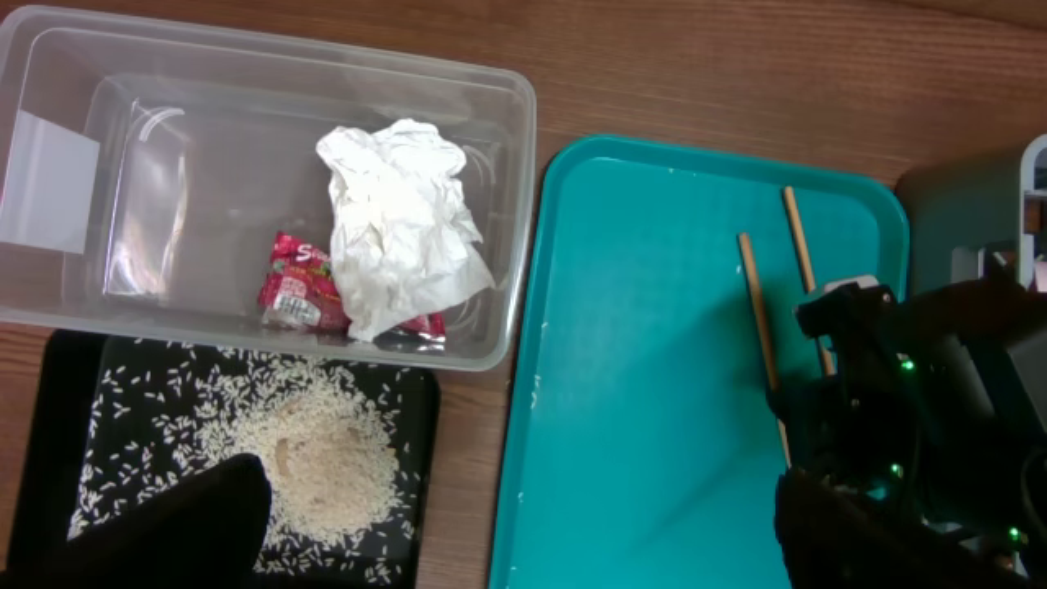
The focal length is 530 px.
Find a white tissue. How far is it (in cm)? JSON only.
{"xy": [401, 229], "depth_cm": 37.4}
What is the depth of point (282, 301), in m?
0.377
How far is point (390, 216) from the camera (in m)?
0.371
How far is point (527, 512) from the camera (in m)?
0.410
